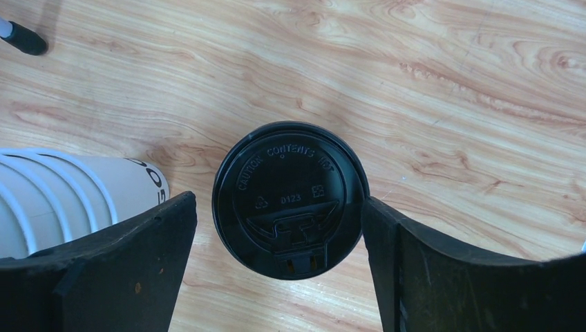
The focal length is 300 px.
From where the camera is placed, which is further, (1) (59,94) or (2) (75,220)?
(1) (59,94)

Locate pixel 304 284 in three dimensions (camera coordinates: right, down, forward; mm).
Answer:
(14, 115, 284)

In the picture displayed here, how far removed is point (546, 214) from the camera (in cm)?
28.0

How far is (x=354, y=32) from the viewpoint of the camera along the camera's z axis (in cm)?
26.5

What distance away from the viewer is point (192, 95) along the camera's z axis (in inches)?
10.58

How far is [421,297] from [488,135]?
0.252 metres

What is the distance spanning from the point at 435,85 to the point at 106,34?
30.1cm

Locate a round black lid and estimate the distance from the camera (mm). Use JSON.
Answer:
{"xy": [290, 199], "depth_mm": 143}

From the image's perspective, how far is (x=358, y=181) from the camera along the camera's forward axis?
14.5 cm

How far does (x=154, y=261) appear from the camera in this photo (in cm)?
10.4

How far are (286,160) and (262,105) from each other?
5.52 inches

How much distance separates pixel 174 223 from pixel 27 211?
0.191ft

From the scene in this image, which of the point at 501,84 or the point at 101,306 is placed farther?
the point at 501,84

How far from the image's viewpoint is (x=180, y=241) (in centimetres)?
12.7

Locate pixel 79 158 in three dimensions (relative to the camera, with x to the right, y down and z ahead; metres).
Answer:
(-0.122, -0.003, 0.171)

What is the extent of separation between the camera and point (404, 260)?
0.299 feet

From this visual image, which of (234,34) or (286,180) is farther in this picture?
(234,34)

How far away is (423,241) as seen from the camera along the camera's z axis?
0.085 meters
